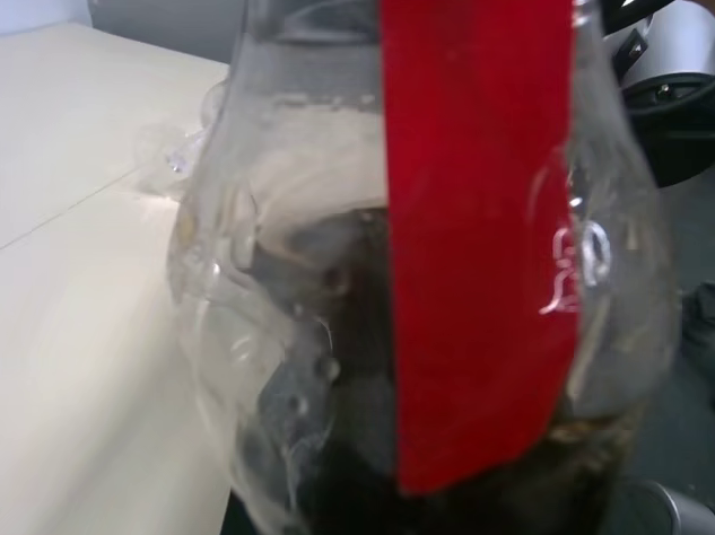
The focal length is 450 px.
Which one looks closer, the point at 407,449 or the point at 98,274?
the point at 407,449

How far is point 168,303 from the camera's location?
0.941 ft

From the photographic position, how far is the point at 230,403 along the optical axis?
15.4cm

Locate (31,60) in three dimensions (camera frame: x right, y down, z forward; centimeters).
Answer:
(-41.4, -26.3, 55.5)

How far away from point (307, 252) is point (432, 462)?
78mm

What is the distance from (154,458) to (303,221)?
0.142m

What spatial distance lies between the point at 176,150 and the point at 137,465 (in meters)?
0.316

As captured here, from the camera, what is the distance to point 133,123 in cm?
46.2

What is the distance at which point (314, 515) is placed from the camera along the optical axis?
4.79 inches

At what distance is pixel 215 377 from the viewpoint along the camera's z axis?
0.164 meters

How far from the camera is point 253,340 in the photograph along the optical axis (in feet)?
0.513

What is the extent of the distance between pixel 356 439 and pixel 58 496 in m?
0.160

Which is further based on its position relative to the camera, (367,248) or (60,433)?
(60,433)

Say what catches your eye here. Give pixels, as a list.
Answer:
- glossy red label strip (474, 222)

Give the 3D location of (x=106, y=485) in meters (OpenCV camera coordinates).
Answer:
(-0.114, 0.100, 0.199)

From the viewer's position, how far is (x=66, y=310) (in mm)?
269

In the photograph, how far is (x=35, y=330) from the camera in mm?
255

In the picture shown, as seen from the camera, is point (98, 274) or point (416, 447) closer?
point (416, 447)
